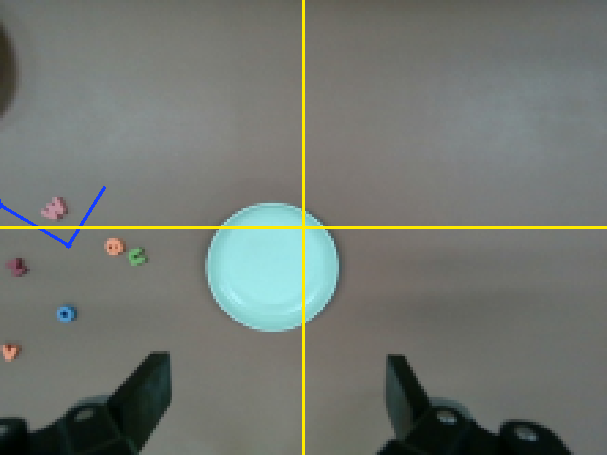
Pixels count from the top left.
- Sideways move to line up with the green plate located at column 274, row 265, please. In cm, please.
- It's 3.4 centimetres to the left.
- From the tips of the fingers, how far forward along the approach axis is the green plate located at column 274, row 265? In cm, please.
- About 40.6 centimetres along the axis.
